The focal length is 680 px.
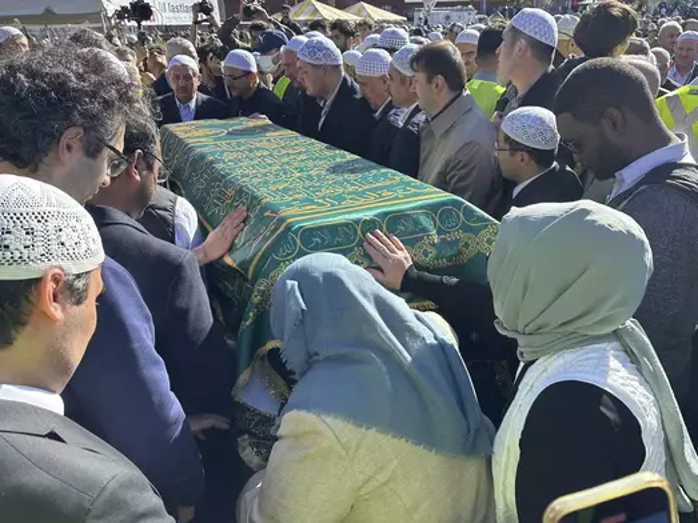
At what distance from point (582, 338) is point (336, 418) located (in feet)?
1.81

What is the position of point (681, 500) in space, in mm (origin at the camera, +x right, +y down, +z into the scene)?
(763, 550, 1531)

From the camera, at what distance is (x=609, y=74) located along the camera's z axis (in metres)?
2.15

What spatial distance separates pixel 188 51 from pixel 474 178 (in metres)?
4.19

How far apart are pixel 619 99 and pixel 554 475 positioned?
4.40 ft

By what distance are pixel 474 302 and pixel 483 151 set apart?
122 centimetres

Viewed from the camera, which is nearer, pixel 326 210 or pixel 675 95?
pixel 326 210

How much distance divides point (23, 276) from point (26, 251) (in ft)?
0.14

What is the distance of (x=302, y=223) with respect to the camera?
202cm

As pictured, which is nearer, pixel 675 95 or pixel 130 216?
pixel 130 216

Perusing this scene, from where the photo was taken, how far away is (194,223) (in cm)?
251

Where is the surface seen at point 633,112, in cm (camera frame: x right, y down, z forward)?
(92, -48, 217)

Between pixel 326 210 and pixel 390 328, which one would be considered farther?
pixel 326 210

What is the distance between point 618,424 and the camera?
4.32 ft

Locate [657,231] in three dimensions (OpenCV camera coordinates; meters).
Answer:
(0.92, -0.09, 1.99)

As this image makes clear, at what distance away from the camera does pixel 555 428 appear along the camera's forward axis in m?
1.32

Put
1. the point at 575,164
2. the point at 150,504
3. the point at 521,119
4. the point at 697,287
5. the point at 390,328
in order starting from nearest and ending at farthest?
1. the point at 150,504
2. the point at 390,328
3. the point at 697,287
4. the point at 521,119
5. the point at 575,164

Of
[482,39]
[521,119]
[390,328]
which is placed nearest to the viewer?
[390,328]

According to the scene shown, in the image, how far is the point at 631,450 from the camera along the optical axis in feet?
4.37

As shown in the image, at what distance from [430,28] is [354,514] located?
1901 centimetres

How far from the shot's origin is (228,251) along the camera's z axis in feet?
7.47

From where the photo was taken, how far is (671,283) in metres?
1.97

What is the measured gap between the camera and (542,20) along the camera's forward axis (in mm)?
3693
